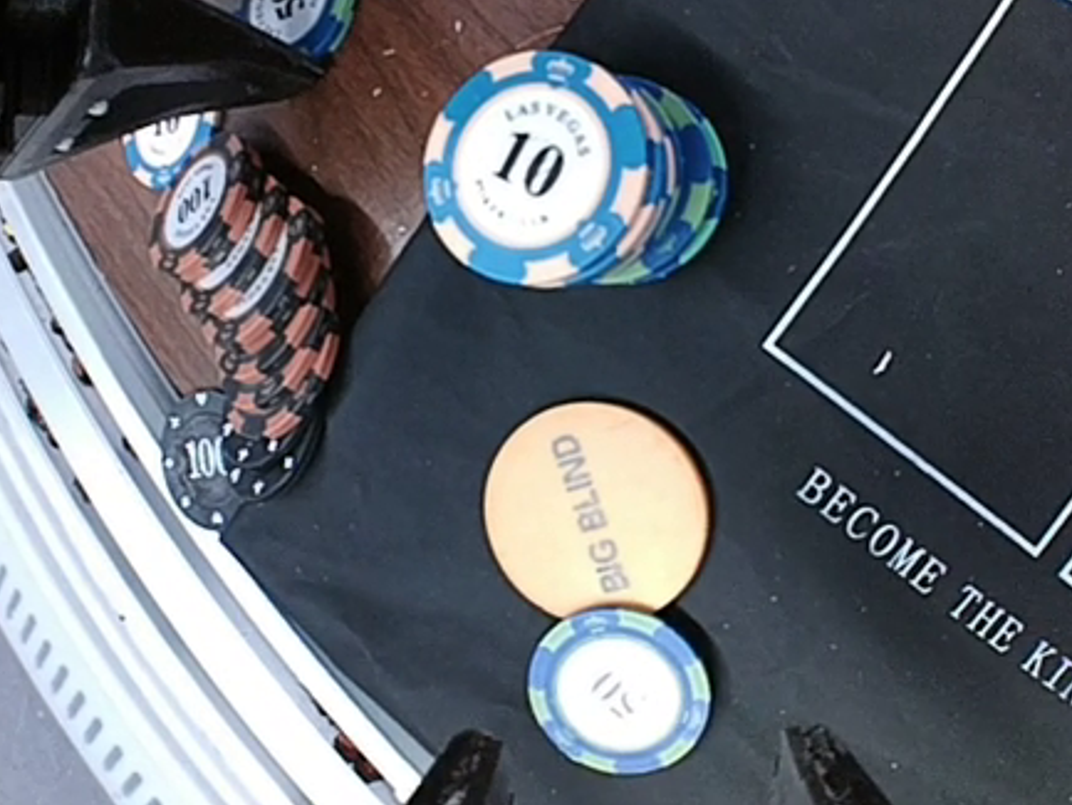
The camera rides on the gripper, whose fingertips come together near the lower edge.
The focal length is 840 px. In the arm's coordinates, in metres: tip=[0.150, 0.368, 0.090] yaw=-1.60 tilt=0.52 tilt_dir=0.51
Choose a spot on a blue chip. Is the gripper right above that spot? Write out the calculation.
Blue chip: pixel (157, 149)
Spot straight below the gripper: (743, 596)
Offset right in the picture ≈ -0.161 m
Offset up in the picture ≈ 0.108 m
Picture right, in the arm's axes = (cos(yaw), sin(yaw)) = (cos(-1.60), sin(-1.60)) = (-0.029, -1.000)
Picture up, in the arm's axes = (-sin(yaw), cos(yaw)) = (1.000, -0.029)
Move = offset right × picture right + offset up × picture up = -0.161 × (-0.029, -1.000) + 0.108 × (1.000, -0.029) = (0.113, 0.158) m
New position = tip + move = (0.150, 0.368) + (0.113, 0.158) = (0.263, 0.526) m
Length of the move = √(0.113² + 0.158²) = 0.194 m
Lined up (within 0.02 m)? 0.194 ≥ 0.02, so no
